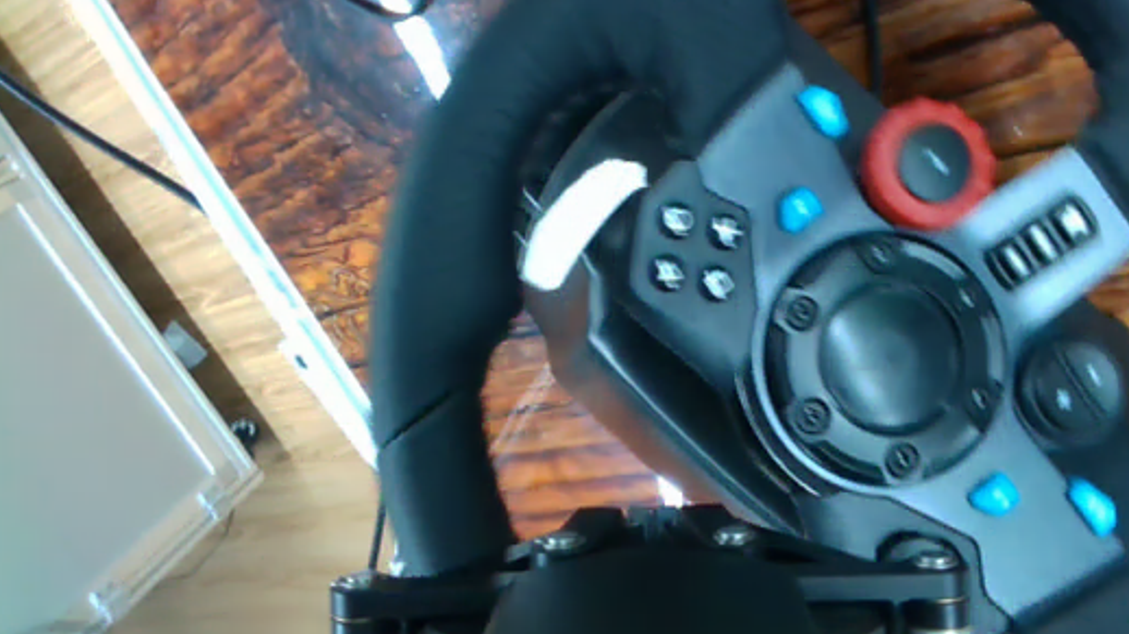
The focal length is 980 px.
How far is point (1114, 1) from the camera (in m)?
0.272
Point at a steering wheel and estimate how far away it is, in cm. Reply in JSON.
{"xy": [650, 9], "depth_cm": 25.3}
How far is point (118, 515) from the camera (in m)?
1.882
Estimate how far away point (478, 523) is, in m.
0.240
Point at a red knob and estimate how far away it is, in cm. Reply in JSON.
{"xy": [925, 157], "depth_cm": 24.9}
